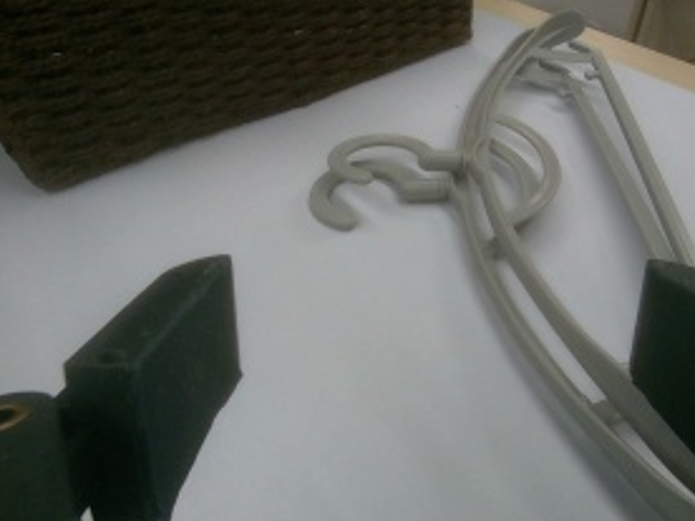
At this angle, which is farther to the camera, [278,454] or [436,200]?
[436,200]

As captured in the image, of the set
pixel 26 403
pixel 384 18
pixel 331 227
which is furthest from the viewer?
pixel 384 18

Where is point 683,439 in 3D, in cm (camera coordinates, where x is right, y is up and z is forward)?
(5.3, -2.8, 8.3)

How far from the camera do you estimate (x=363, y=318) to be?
0.871 feet

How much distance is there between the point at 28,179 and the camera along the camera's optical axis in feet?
1.153

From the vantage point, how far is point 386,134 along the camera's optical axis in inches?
13.88

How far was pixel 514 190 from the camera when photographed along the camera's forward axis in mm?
329

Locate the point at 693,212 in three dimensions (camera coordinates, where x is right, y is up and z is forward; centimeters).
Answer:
(20.2, 2.8, 30.4)

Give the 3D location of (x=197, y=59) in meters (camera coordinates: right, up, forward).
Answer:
(-0.096, 0.130, 0.357)

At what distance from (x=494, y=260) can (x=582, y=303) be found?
4.9 centimetres

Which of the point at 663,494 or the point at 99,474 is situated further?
the point at 663,494

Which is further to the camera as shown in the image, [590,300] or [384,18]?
[384,18]

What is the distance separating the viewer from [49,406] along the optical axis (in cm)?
6.7

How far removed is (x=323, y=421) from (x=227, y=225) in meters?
0.141

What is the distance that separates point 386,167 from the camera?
1.138ft

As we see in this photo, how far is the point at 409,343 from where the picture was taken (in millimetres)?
252

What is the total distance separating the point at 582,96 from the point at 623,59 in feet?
0.495

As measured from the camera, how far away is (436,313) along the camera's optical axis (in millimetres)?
264

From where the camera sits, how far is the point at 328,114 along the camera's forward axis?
0.409 meters

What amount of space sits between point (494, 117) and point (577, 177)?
2.83 inches

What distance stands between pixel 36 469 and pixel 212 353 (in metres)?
0.033

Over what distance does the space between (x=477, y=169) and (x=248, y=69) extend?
17.7 centimetres

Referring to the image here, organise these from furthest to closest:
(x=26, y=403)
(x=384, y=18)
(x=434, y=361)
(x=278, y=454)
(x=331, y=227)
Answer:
(x=384, y=18)
(x=331, y=227)
(x=434, y=361)
(x=278, y=454)
(x=26, y=403)
